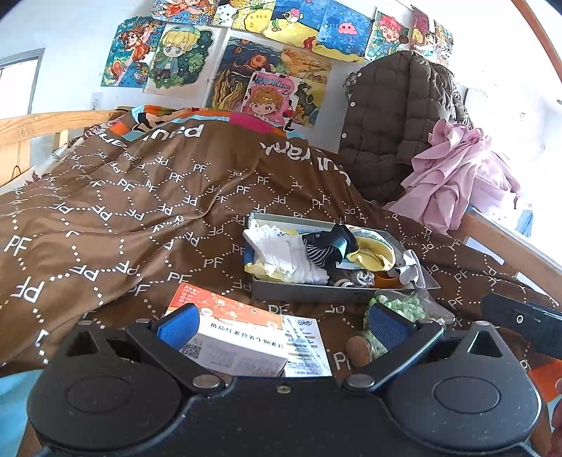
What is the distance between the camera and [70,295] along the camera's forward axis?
0.628ft

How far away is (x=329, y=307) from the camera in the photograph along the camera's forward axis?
1.279 feet

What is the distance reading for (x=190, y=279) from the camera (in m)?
0.367

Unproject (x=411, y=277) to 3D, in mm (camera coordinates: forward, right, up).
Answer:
(415, 219, -60)

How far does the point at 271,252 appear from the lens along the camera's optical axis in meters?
0.400

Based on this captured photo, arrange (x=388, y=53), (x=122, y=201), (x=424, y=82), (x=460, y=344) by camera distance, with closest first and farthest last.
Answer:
1. (x=460, y=344)
2. (x=122, y=201)
3. (x=424, y=82)
4. (x=388, y=53)

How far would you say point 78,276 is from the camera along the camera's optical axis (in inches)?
8.47

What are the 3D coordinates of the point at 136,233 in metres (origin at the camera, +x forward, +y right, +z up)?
(0.349, -0.222, 0.013)

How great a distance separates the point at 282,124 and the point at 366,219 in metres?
0.698

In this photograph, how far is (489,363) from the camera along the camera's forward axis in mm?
54

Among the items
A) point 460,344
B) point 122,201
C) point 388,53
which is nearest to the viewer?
point 460,344

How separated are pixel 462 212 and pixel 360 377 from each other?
698 mm

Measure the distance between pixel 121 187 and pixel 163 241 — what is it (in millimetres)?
156

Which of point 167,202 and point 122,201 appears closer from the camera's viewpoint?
point 122,201

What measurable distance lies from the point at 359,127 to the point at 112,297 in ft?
3.207

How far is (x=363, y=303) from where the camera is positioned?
1.335ft

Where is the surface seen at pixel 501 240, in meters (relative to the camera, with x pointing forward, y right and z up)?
(0.484, 0.536, 0.006)

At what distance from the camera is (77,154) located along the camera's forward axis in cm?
45.8

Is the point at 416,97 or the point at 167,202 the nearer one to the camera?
the point at 167,202

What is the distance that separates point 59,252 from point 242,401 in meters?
0.292

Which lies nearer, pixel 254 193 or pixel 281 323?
pixel 281 323

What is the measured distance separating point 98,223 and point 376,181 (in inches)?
33.23

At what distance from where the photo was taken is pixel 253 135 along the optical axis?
2.520 ft
